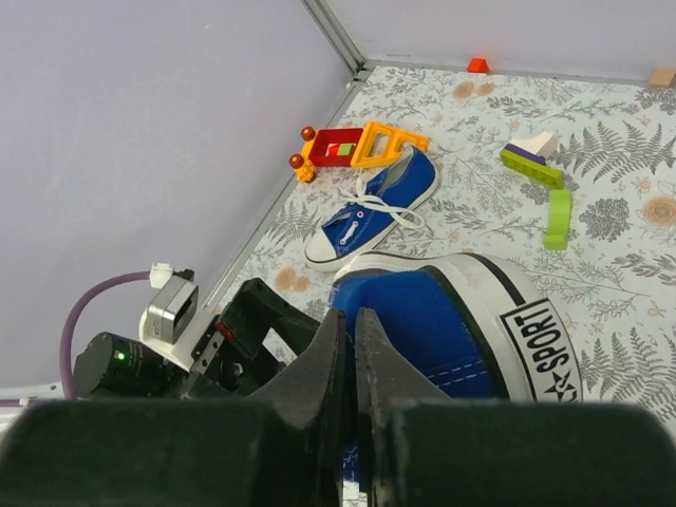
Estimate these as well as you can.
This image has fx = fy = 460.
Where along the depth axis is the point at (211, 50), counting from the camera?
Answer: 81.1 cm.
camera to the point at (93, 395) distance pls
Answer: 39.2 cm.
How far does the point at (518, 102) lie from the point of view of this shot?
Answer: 71.2 cm.
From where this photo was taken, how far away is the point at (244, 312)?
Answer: 43.3 cm.
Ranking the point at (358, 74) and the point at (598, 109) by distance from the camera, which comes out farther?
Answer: The point at (358, 74).
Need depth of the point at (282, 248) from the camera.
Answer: 85.0 cm.
